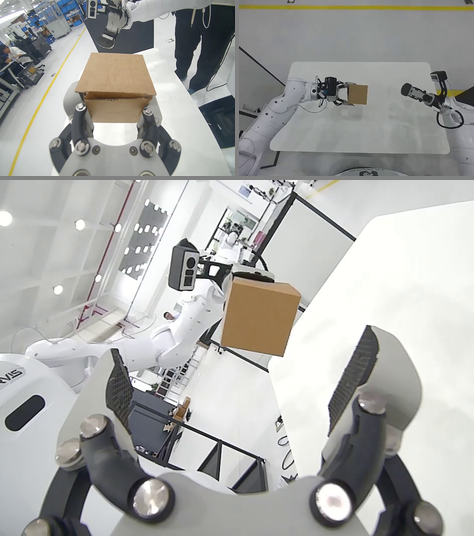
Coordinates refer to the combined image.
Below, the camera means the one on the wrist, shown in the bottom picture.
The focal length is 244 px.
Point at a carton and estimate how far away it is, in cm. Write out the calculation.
Pixel: (258, 315)
Edges: (224, 309), (294, 322)
Apparent size = √((294 - 224)² + (322 - 309)²) = 71 px
Real size ≈ 8.7 cm
Distance = focal length × real size / apparent size = 244 × 8.7 / 71 = 29.9 cm
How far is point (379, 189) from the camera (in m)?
2.173
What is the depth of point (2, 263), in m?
3.379
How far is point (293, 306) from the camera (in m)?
0.293
